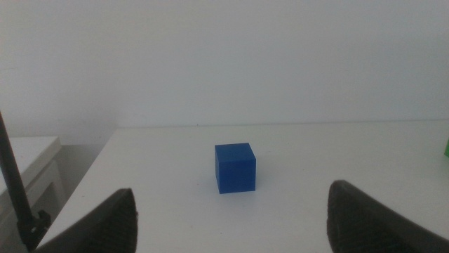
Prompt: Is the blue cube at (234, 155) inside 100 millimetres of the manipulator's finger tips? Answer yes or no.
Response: No.

